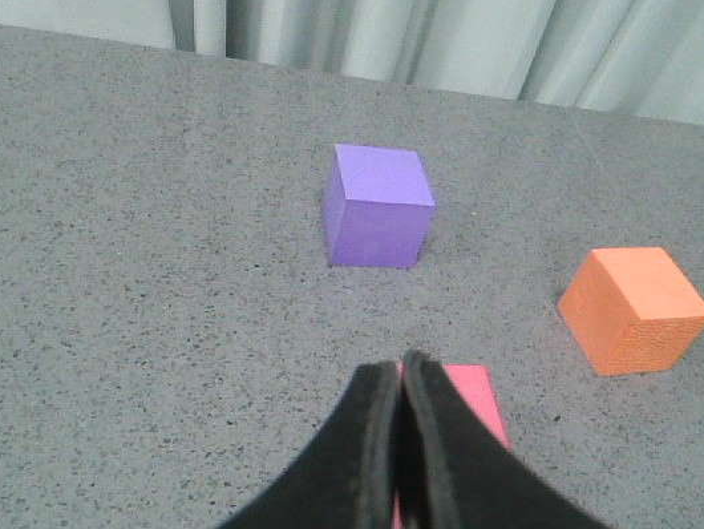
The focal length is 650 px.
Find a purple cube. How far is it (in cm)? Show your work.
Position in the image: (376, 208)
Edge pixels: (373, 266), (383, 148)
Size in pixels = √((383 − 373)² + (266 − 148)²) = 118 px
True size ≈ 8.3 cm
Distance = focal length × true size ÷ size in pixels = 650 × 8.3 ÷ 118 = 45.7 cm
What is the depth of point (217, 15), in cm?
59.3
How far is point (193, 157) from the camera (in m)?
0.498
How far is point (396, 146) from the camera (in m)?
0.576
